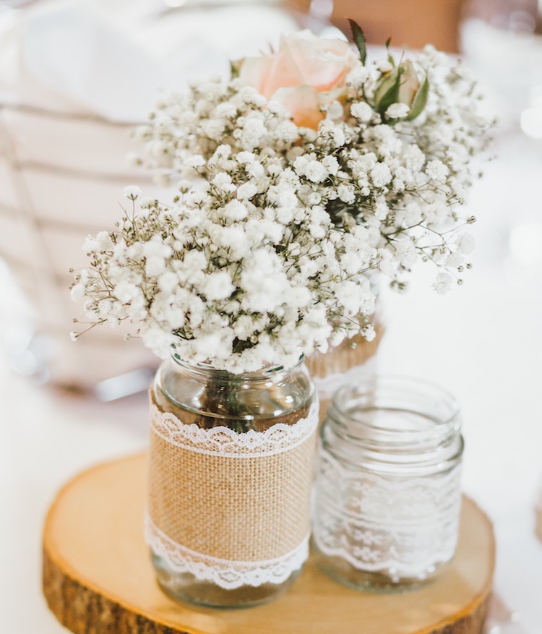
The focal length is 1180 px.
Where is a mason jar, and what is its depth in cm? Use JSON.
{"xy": [230, 480], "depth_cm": 55.5}
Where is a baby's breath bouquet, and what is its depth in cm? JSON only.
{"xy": [291, 203], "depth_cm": 50.6}
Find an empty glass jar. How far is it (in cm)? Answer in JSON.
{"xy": [388, 484], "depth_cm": 59.5}
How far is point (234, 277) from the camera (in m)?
0.492
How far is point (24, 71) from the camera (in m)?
0.789
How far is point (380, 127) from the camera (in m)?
0.550
